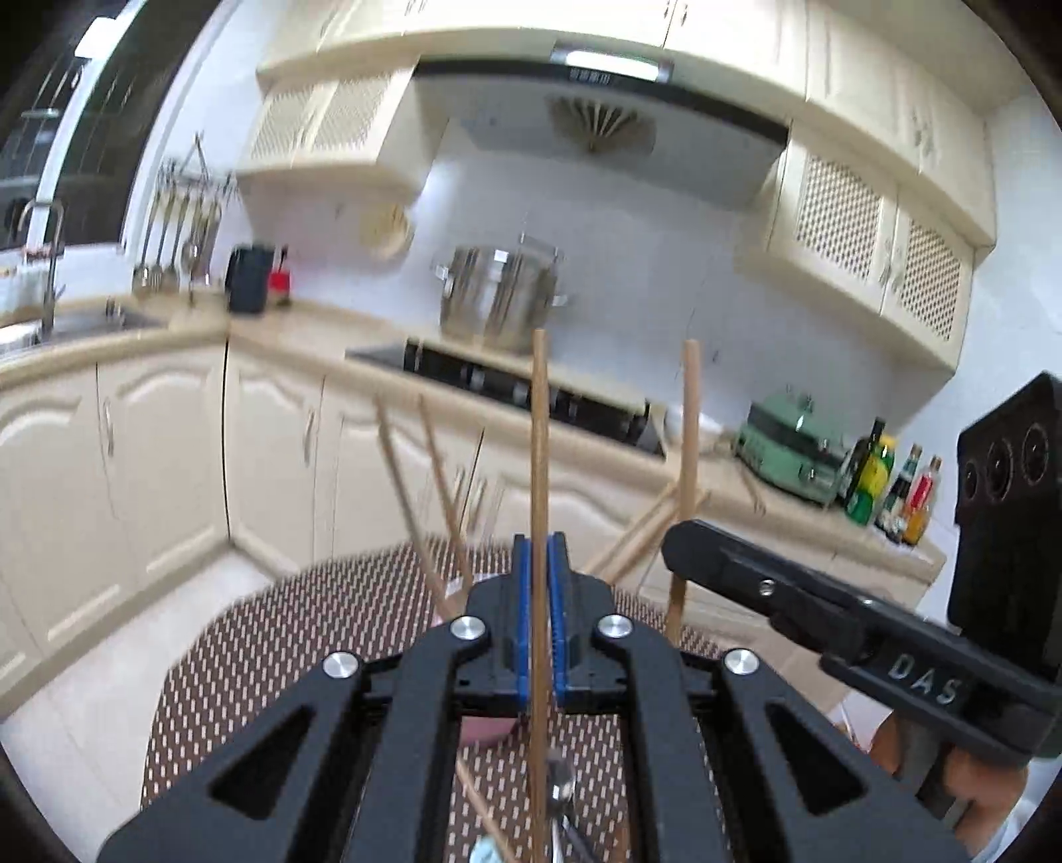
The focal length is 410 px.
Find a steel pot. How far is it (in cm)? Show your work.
Pixel: (499, 295)
Endpoints: (441, 301), (555, 290)
Apparent size = √((555 − 441)² + (301 − 290)²) = 115 px
Real size ≈ 28.1 cm
Distance from the camera = focal length × real size / apparent size = 410 × 28.1 / 115 = 100.2 cm
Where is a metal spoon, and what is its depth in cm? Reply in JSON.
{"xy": [558, 774], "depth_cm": 22.6}
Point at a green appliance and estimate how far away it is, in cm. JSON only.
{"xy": [790, 447], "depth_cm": 79.5}
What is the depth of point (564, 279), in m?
1.21
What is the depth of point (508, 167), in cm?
113.3
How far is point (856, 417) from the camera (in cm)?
108.4
